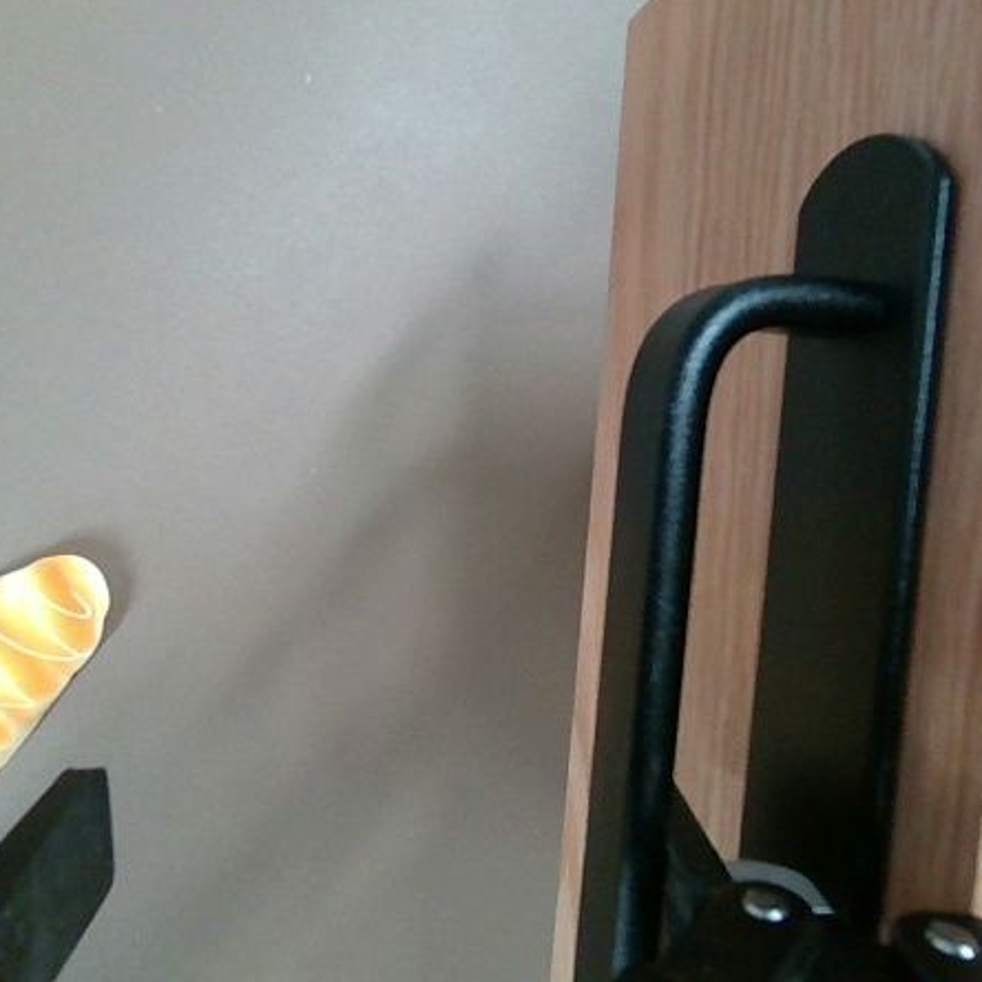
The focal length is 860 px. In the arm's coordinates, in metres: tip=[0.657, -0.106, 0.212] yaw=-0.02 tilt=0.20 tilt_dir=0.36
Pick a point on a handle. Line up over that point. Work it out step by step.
Handle: pixel (677, 584)
Spot straight below the gripper: (297, 545)
Error right in the picture ≈ 0.035 m
Error up in the picture ≈ 0.042 m (as if seen from straight overhead; perspective puts the point's pixel below the landing spot)
Picture right, in the arm's axes = (cos(yaw), sin(yaw)) = (cos(-0.02), sin(-0.02)) = (1.000, -0.020)
Picture up, in the arm's axes = (-sin(yaw), cos(yaw)) = (0.020, 1.000)
Move = error right × picture right + error up × picture up = 0.035 × (1.000, -0.020) + 0.042 × (0.020, 1.000) = (0.036, 0.041) m
Target = tip + move = (0.657, -0.106) + (0.036, 0.041) = (0.693, -0.065) m
Length of the move = √(0.036² + 0.041²) = 0.055 m
Already lined up (within 0.02 m)? 0.055 ≥ 0.02, so no
